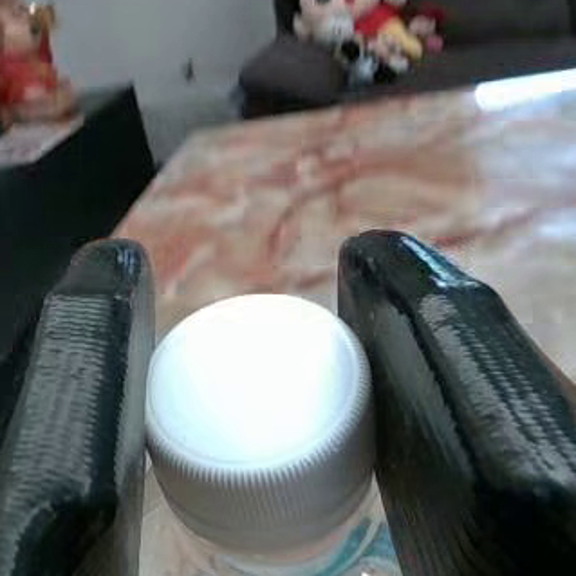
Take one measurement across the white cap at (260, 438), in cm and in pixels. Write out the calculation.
Real size ~ 3.0 cm
Opposite edges: (260, 295), (260, 551)
Size in the image = 551 - 295 = 256 px
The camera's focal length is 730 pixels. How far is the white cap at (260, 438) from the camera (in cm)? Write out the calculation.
Depth = focal length * real size / size in the image = 730 * 3.0 / 256 = 8.6 cm
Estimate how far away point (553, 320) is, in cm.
33.3
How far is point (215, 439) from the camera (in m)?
0.078
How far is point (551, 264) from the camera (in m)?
0.375
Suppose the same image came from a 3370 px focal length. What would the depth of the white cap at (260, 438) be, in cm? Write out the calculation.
Depth = focal length * real size / size in the image = 3370 * 3.0 / 256 = 39.5 cm
